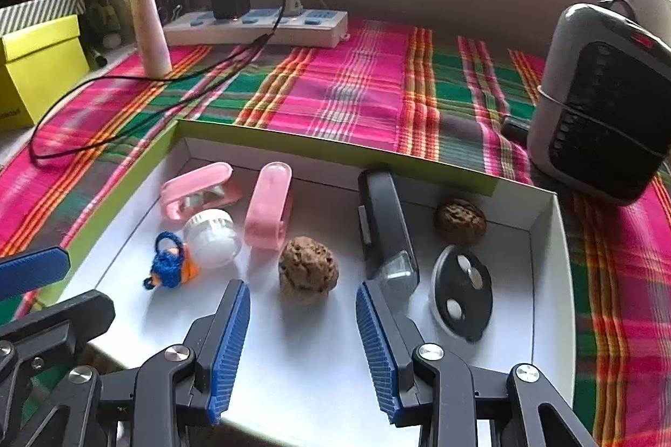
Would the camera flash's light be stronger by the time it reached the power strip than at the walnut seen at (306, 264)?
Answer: no
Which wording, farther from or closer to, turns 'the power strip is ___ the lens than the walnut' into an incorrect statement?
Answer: closer to
